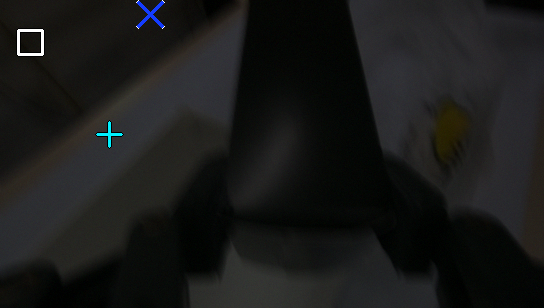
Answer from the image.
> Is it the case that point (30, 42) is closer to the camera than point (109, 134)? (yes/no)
no
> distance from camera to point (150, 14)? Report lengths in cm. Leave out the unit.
159.2
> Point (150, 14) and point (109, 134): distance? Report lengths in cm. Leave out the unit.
150.7
